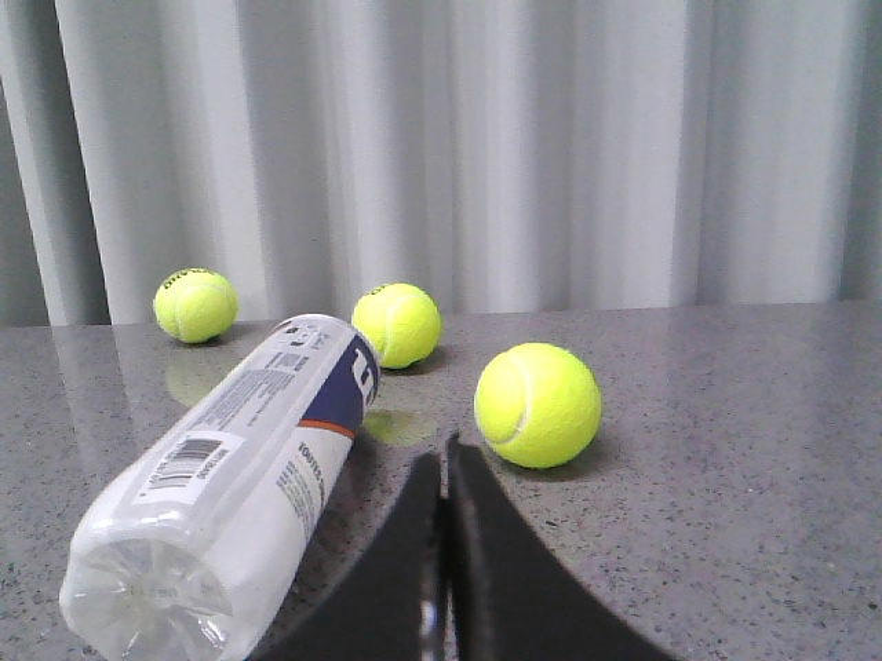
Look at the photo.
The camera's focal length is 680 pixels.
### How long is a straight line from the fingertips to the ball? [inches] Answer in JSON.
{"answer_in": 8.8}

